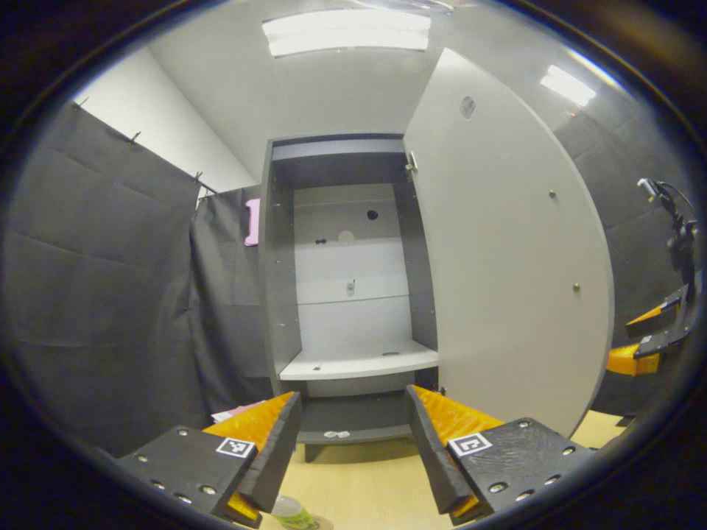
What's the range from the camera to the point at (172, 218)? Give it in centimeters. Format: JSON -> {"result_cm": 109.4}
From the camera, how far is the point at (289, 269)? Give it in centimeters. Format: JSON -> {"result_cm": 73.5}
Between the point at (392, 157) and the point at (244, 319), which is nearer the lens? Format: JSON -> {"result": "point at (392, 157)"}
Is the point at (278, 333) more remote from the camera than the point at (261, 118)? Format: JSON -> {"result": false}
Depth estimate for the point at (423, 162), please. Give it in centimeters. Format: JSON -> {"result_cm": 49.8}
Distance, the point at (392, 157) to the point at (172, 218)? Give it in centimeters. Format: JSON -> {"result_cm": 129.3}
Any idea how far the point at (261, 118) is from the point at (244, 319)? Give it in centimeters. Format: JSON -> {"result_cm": 265.3}
